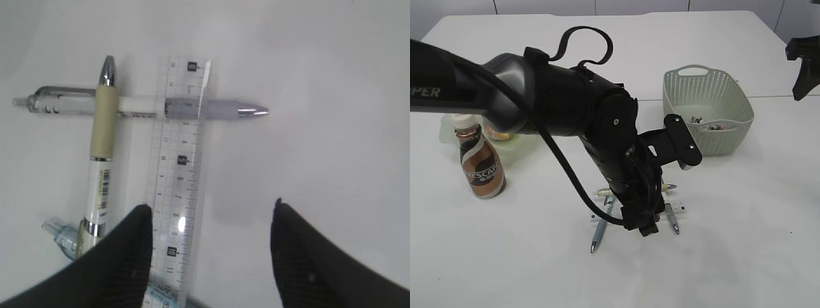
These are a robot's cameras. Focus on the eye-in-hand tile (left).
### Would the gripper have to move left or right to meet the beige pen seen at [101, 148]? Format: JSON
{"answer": "left"}

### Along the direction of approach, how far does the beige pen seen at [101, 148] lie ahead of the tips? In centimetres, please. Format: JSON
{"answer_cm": 5.2}

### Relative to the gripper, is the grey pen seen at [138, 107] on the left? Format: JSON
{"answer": true}

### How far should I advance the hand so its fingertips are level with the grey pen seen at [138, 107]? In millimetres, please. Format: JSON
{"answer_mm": 68}

